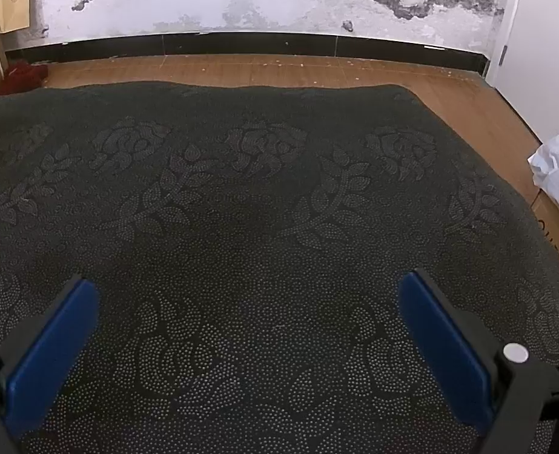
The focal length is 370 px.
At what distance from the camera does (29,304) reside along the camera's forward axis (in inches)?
10.20

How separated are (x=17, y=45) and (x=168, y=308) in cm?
191.4

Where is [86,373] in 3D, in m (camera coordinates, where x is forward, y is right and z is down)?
(0.232, -0.136, 0.112)

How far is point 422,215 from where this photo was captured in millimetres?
357

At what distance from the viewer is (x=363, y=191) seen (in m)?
0.373

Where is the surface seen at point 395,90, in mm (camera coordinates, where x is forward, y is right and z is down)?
(523, 182, -203)

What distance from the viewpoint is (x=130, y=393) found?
22.7cm

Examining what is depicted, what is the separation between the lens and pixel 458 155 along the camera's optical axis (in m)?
0.425

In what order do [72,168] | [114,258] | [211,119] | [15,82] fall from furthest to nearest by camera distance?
[15,82], [211,119], [72,168], [114,258]

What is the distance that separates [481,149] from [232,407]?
1293 mm

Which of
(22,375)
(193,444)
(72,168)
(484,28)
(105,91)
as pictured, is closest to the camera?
(22,375)

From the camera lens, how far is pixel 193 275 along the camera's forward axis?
0.297m

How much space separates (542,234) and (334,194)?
0.833 feet

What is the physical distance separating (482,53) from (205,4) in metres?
1.380

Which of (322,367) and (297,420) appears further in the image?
(322,367)

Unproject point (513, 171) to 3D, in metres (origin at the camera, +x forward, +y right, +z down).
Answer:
(1.128, 0.838, -0.167)

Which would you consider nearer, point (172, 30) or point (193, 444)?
point (193, 444)

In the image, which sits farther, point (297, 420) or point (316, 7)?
point (316, 7)

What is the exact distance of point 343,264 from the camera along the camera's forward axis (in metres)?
0.314

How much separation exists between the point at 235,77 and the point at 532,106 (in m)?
1.287

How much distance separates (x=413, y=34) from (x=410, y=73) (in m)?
0.198

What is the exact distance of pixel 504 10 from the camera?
1303 mm

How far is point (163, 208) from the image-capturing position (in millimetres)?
342
